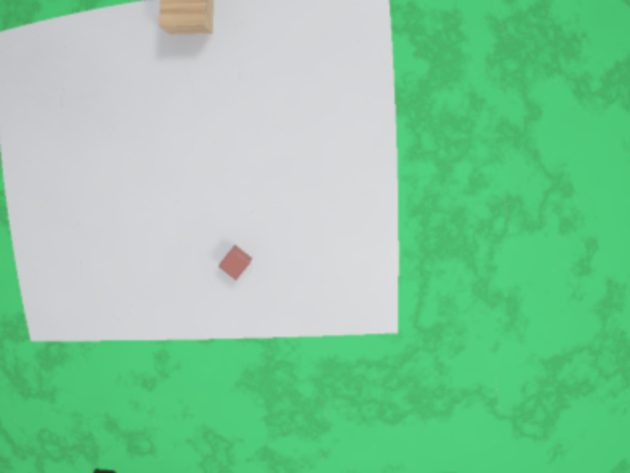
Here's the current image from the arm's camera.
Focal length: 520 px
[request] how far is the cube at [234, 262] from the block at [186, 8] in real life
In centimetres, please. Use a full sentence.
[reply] A straight line from the block at [186, 8] to the cube at [234, 262] would be 20.0 centimeters long.
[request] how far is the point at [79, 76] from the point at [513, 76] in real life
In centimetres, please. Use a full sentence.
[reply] A straight line from the point at [513, 76] to the point at [79, 76] would be 36.0 centimeters long.
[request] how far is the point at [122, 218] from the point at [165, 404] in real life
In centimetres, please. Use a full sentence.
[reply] A straight line from the point at [165, 404] to the point at [122, 218] would be 17.8 centimeters long.
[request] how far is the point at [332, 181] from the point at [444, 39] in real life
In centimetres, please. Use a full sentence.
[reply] A straight line from the point at [444, 39] to the point at [332, 181] would be 14.9 centimeters long.
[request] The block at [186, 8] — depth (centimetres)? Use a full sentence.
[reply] From the look of it, the block at [186, 8] is 35.5 centimeters from the camera.
